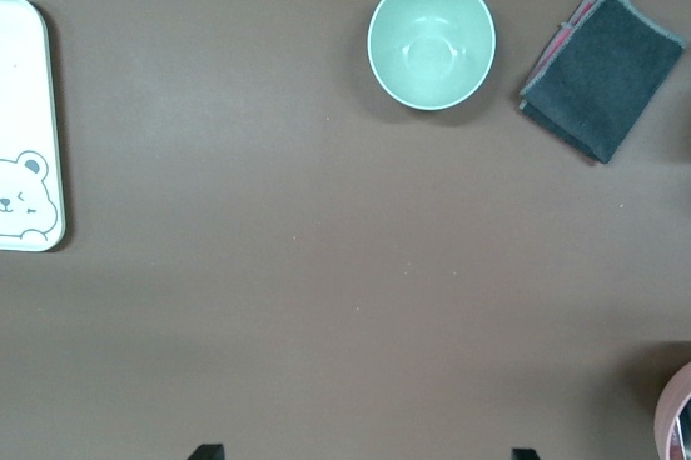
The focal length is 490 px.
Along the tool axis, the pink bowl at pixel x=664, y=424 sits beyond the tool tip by 32.1 cm.
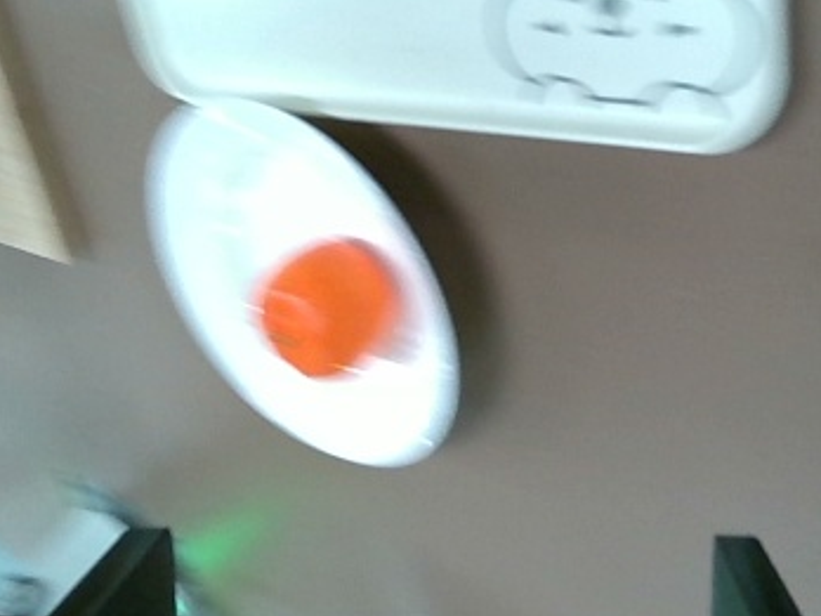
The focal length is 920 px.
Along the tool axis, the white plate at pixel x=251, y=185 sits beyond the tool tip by 36.1 cm.
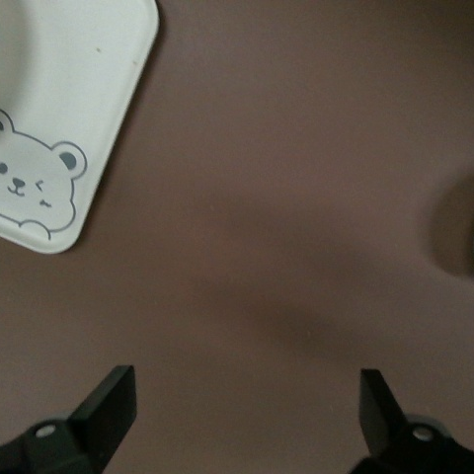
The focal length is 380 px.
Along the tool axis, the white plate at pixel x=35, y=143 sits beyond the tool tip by 20.8 cm.
